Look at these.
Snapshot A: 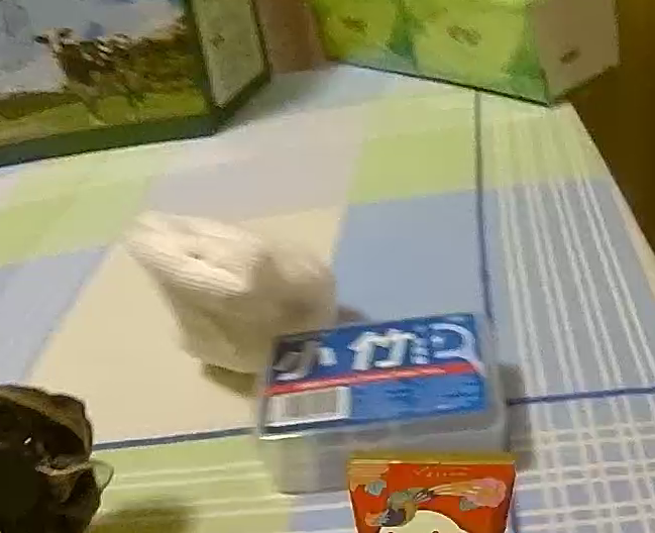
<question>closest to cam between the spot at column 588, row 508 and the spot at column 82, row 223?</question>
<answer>the spot at column 588, row 508</answer>
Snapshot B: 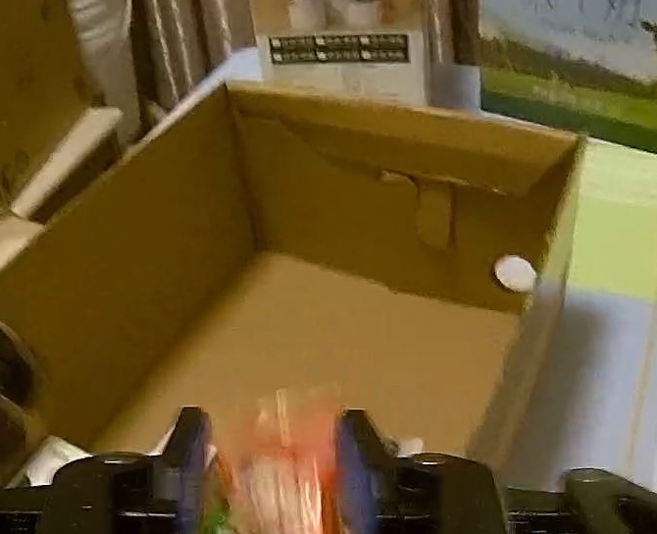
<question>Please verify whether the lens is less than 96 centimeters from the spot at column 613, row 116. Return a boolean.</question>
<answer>true</answer>
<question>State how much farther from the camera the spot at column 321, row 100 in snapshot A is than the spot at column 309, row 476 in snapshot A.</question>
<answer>34.5 centimeters</answer>
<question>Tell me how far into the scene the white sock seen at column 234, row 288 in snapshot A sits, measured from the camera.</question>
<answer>25.0 centimeters</answer>
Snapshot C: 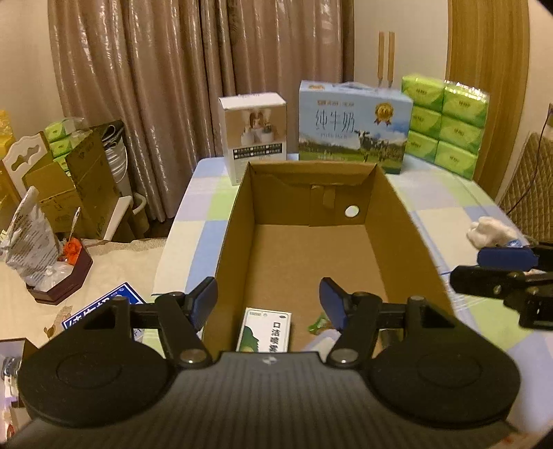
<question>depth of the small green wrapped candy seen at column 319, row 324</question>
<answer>30.2 centimeters</answer>
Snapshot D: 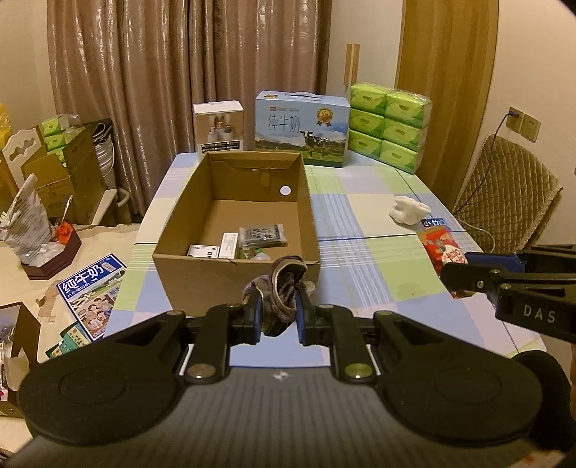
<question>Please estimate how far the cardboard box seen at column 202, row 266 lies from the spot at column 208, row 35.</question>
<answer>147.2 centimeters</answer>
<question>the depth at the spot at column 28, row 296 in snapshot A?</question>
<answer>43.0 centimeters</answer>
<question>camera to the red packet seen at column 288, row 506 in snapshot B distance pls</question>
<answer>13.1 centimeters</answer>
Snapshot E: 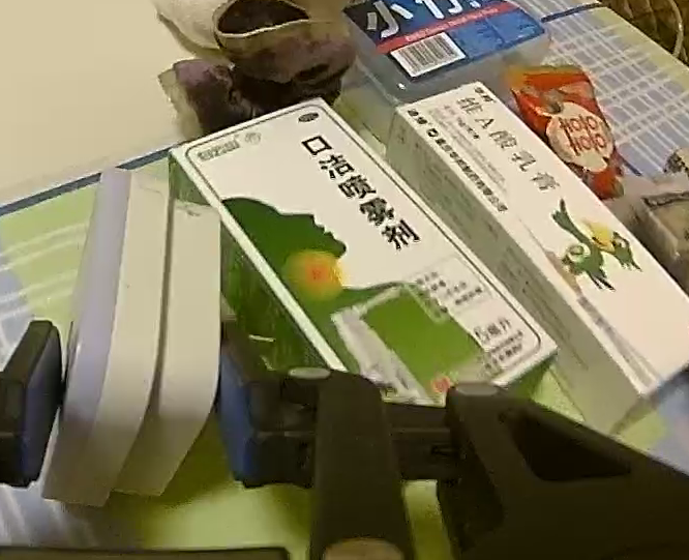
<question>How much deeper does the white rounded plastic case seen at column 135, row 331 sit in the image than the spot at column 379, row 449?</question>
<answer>4.7 centimeters</answer>
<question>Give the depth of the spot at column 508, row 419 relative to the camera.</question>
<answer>9.9 centimeters</answer>
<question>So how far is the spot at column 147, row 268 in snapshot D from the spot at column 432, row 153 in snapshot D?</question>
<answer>109.1 centimeters</answer>
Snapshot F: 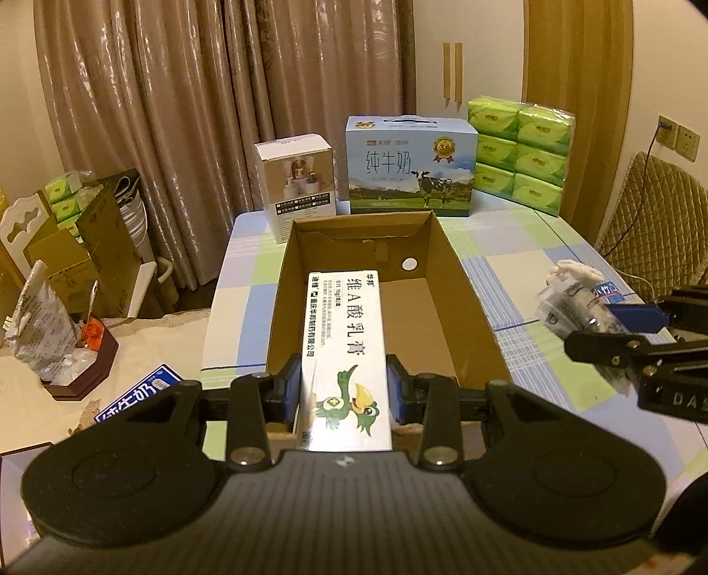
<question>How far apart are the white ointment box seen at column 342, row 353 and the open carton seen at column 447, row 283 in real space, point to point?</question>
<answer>31.7 centimeters</answer>
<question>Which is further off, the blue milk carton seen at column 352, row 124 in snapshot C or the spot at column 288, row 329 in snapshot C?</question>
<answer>the blue milk carton seen at column 352, row 124 in snapshot C</answer>
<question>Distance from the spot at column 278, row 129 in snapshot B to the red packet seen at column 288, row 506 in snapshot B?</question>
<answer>32.1 centimeters</answer>
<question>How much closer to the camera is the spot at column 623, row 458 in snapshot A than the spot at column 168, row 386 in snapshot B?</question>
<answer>17.4 centimeters</answer>
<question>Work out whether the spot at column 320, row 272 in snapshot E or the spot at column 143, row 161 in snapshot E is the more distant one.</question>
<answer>the spot at column 143, row 161 in snapshot E</answer>
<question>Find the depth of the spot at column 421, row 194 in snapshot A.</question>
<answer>42.8 centimeters</answer>
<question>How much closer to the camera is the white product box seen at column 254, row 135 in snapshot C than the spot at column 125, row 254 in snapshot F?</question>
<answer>58.7 centimeters</answer>
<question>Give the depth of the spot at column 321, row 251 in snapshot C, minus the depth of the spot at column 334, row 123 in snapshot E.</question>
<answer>17.9 centimeters</answer>
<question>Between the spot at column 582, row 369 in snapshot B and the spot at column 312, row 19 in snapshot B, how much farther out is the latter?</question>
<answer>14.1 centimeters</answer>
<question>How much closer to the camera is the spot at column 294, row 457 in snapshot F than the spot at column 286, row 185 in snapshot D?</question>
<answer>56.2 centimeters</answer>
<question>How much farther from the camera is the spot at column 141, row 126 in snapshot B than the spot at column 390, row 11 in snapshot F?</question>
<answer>65.1 centimeters</answer>
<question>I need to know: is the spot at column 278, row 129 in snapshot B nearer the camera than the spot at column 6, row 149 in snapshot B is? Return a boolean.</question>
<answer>true</answer>
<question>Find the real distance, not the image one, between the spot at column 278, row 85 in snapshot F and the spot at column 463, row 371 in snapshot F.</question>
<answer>138.8 centimeters</answer>
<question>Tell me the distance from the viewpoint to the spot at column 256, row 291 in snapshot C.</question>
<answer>36.2 centimeters</answer>
